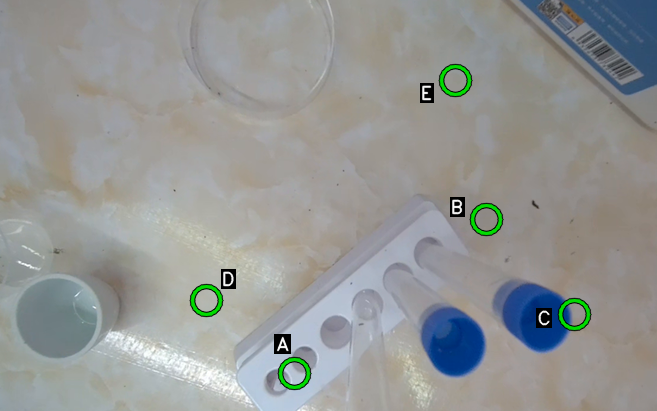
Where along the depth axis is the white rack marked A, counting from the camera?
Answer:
Roughly 0.210 metres
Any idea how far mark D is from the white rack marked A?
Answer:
Roughly 0.082 metres
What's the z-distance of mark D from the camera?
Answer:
Roughly 0.261 metres
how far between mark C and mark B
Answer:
Roughly 0.092 metres
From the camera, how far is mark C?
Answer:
Roughly 0.264 metres
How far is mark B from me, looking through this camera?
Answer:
Roughly 0.266 metres
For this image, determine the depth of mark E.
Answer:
Roughly 0.270 metres
